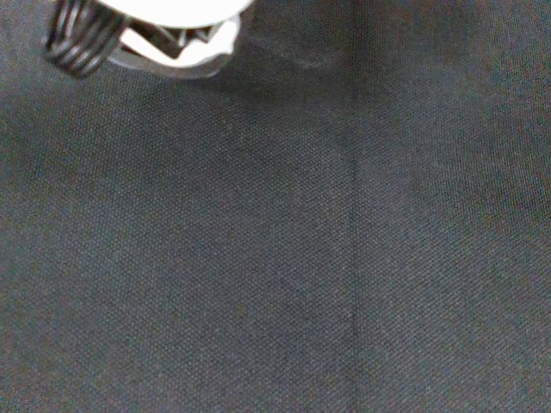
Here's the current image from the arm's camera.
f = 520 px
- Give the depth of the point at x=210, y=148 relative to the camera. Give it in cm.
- 13.4 cm
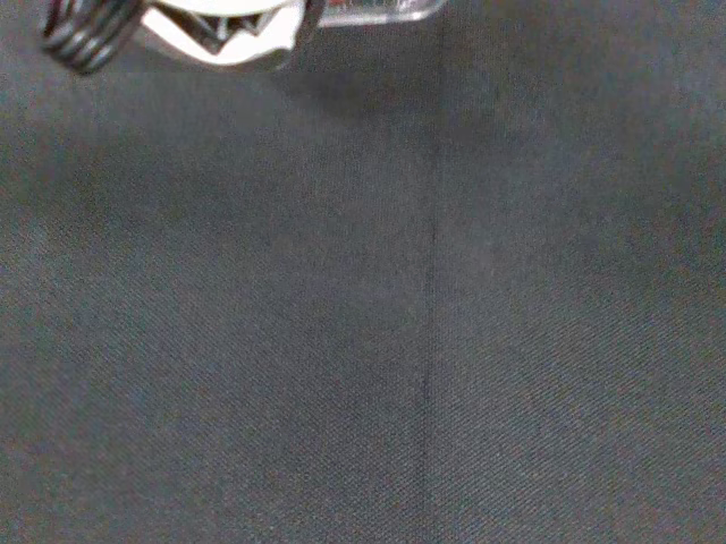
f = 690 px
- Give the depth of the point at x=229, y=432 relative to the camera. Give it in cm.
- 14.6 cm
